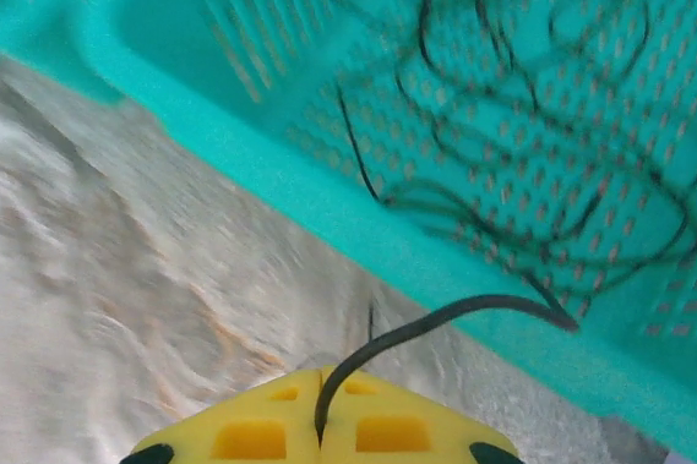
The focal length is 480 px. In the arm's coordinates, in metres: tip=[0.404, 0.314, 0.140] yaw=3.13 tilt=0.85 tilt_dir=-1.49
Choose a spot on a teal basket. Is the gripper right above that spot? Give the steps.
Teal basket: at (235, 26)
Spot straight below the gripper: (348, 404)
Error right in the image ≈ -0.039 m
Error up in the image ≈ 0.150 m
Image right, in the arm's axes = (cos(yaw), sin(yaw)) = (cos(3.13), sin(3.13)) = (-1.000, 0.012)
Image up, in the arm's axes = (-sin(yaw), cos(yaw)) = (-0.012, -1.000)
Move = error right · image right + error up · image up = -0.039 · (-1.000, 0.012) + 0.150 · (-0.012, -1.000) = (0.037, -0.150) m
New position = tip + move = (0.404, 0.314) + (0.037, -0.150) = (0.441, 0.164) m
Distance to move = √(0.037² + (-0.150)²) = 0.154 m
Lined up (within 0.02 m)? 0.154 ≥ 0.02, so no
